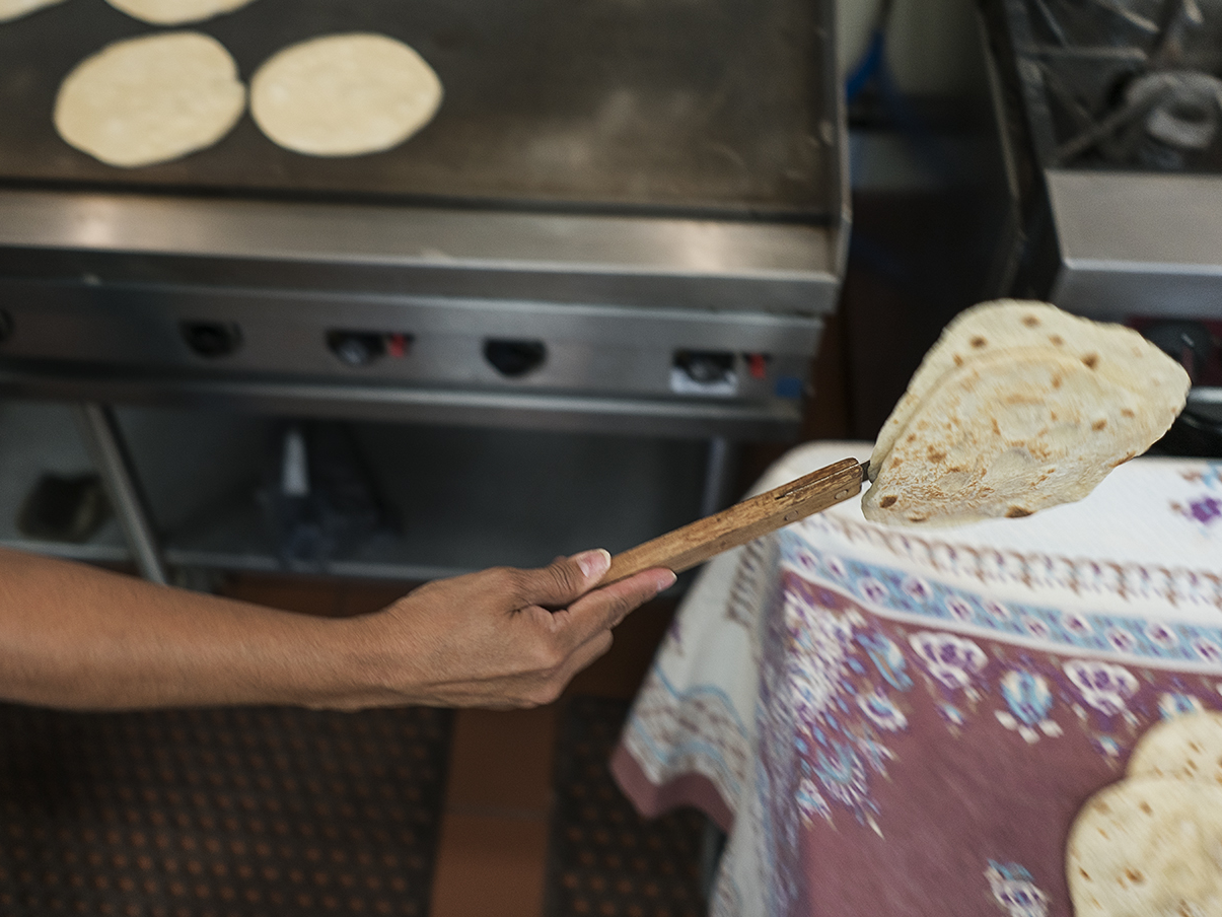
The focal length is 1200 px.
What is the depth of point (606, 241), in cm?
84.5
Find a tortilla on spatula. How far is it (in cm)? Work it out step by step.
Position in the image: (1019, 417)
Endpoints: (861, 499), (1165, 356)
Span in the image = √((1165 − 861)² + (499 − 356)²) = 336 px
Real span ≈ 16.5 cm
Distance = focal length × real span / span in the image = 1200 × 16.5 / 336 = 58.9 cm
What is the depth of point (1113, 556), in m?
0.661
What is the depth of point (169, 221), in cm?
86.3
